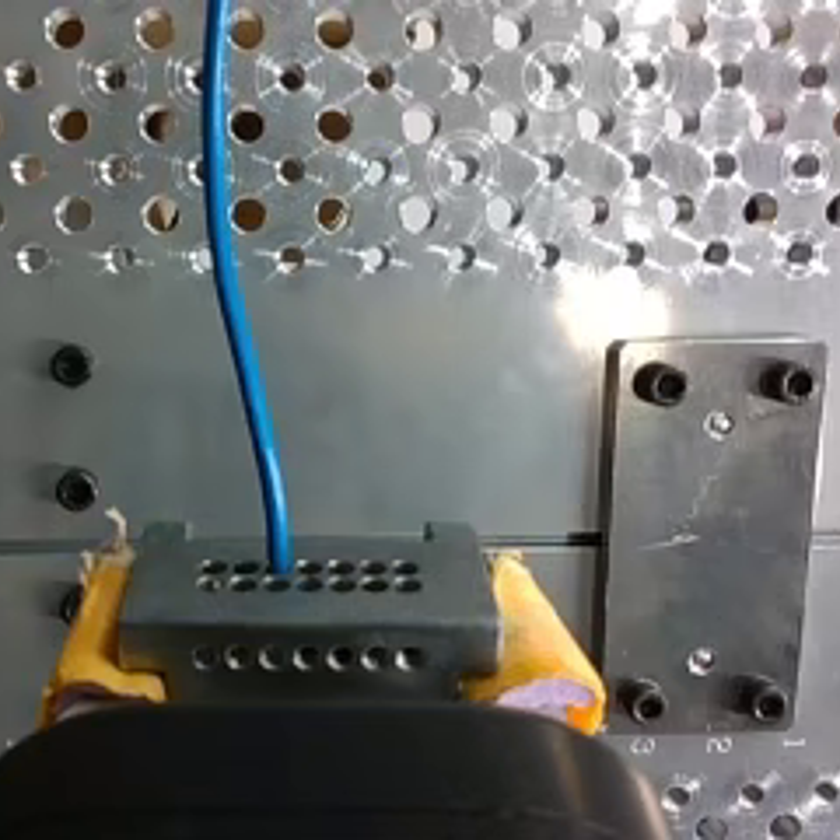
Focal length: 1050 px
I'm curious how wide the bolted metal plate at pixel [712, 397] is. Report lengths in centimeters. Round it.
5
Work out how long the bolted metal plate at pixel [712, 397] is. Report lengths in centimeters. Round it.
10
